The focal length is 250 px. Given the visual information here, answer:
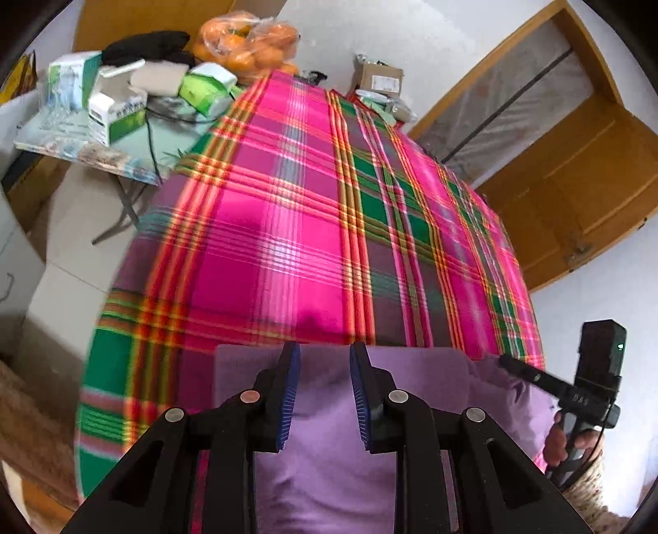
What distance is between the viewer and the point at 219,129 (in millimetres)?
211

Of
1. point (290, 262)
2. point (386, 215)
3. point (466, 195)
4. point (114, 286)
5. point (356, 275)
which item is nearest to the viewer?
point (114, 286)

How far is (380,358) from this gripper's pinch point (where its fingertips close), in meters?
0.050

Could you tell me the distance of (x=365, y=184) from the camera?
29.4 cm

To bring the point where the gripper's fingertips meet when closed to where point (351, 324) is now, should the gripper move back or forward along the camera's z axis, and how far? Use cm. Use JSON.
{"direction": "forward", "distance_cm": 6.5}

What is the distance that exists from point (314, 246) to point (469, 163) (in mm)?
1920

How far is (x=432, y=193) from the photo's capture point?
1.315ft

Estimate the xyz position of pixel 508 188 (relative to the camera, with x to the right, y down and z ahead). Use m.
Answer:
(1.270, -0.652, 1.350)

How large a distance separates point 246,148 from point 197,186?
7.6cm

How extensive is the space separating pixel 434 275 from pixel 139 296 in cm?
29.5

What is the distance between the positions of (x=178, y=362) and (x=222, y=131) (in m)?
0.222

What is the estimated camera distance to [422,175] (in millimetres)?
416

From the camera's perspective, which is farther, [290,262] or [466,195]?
[466,195]

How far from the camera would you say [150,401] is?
104mm

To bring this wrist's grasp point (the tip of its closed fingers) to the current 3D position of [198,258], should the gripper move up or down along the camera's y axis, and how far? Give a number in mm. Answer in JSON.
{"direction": "up", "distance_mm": 50}

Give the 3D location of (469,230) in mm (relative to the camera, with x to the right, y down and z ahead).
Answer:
(272, -99, 424)

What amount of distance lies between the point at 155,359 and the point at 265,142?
23.0 centimetres

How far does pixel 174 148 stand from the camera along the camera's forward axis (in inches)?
12.56

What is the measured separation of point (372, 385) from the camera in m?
0.085

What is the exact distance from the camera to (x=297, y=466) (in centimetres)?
10.8

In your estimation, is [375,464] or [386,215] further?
[386,215]

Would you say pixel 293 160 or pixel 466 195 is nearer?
pixel 293 160

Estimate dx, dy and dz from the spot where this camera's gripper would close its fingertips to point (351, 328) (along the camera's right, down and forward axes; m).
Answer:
(0.019, 0.001, 0.063)

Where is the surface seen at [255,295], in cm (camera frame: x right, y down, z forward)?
(-4.8, 0.9, 16.6)

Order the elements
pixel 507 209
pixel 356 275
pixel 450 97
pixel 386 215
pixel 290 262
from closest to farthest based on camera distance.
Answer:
pixel 290 262 < pixel 356 275 < pixel 386 215 < pixel 450 97 < pixel 507 209

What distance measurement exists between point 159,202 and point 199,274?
2.72 inches

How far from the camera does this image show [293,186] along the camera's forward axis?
0.229 meters
